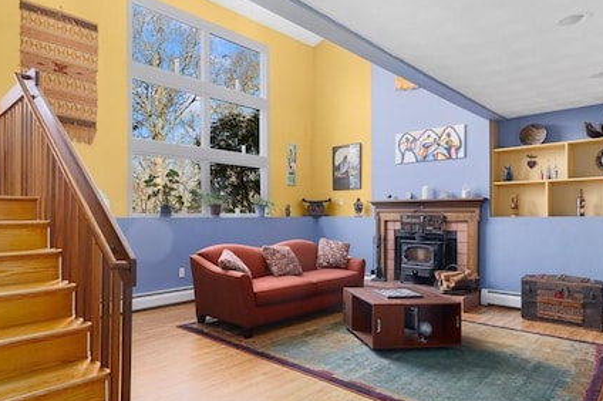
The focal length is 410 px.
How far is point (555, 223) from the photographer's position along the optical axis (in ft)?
17.1

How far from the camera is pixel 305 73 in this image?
26.2 feet

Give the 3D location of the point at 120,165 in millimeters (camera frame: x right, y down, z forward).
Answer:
(-2296, -431, 5124)

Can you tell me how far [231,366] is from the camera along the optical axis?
3.18 metres

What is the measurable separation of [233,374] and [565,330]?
3.51 m

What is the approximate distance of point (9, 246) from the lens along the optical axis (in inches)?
103

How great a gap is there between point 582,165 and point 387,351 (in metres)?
3.65

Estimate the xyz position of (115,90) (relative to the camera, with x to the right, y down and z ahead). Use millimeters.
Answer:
(-2337, -1372, 5134)

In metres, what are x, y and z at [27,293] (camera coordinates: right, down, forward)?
(-1.52, 0.52, 2.20)

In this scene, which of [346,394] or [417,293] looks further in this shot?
[417,293]

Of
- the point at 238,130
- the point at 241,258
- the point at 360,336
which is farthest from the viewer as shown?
the point at 238,130

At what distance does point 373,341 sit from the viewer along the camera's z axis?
357cm

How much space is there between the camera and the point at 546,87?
4503mm

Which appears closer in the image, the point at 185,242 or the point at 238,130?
the point at 185,242

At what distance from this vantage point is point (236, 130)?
677 cm

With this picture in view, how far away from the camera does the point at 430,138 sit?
6.32 meters

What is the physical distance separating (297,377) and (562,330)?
10.1ft

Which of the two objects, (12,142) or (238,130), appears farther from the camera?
(238,130)

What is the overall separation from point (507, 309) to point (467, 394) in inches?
120

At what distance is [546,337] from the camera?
4.11 metres

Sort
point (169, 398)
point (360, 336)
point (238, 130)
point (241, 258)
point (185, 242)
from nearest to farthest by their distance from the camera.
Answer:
point (169, 398), point (360, 336), point (241, 258), point (185, 242), point (238, 130)

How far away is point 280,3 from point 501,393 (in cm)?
292

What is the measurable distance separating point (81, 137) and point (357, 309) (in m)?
3.70
